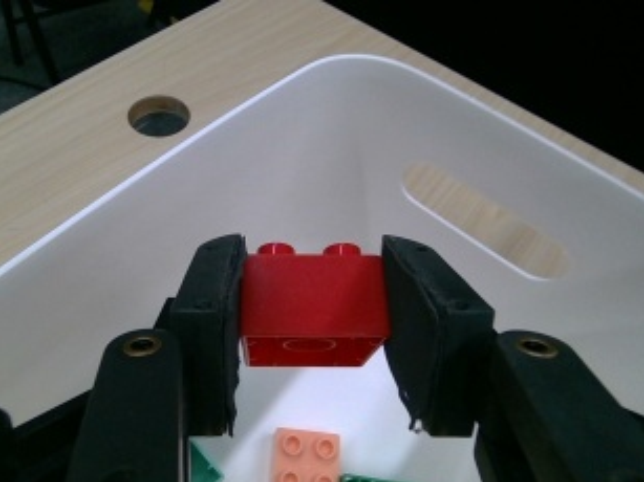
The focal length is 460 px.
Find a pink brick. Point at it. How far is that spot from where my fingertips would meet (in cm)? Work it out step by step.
Where the fingertips would meet: pixel (313, 281), depth ≈ 11.4 cm
Pink brick: pixel (303, 449), depth ≈ 21.7 cm
Ahead = object depth − fingertip depth = 21.7 − 11.4 = 10.3 cm
Right of the fingertips ≈ 0.4 cm
Down from the fingertips ≈ 8.7 cm
Straight-line distance = √(ahead² + right² + down²) = √(10.3² + 0.4² + 8.7²) = 13.5 cm
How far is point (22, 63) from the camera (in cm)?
131.3
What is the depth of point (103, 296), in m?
0.16
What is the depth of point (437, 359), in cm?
7.3
